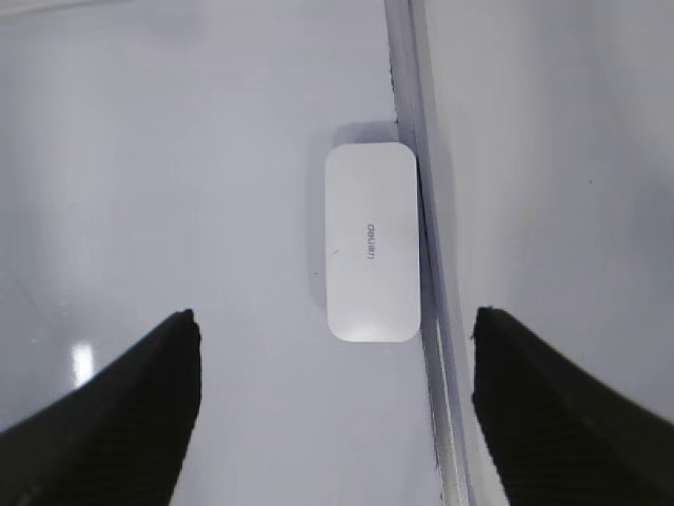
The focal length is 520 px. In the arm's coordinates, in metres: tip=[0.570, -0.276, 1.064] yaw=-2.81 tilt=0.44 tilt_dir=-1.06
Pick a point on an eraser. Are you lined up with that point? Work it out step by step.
Eraser: pixel (371, 242)
Where the gripper would land: (356, 274)
Gap right in the image ≈ 0.011 m
Gap up in the image ≈ 0.022 m
Image right, in the arm's axes = (cos(yaw), sin(yaw)) = (cos(-2.81), sin(-2.81)) = (-0.946, -0.326)
Image up, in the arm's axes = (-sin(yaw), cos(yaw)) = (0.326, -0.946)
Move = gap right × image right + gap up × image up = 0.011 × (-0.946, -0.326) + 0.022 × (0.326, -0.946) = (-0.003, -0.024) m
Target = tip + move = (0.570, -0.276) + (-0.003, -0.024) = (0.567, -0.300) m
Length of the move = √((-0.003)² + (-0.024)²) = 0.024 m
Lined up (within 0.02 m)? 0.024 ≥ 0.02, so no
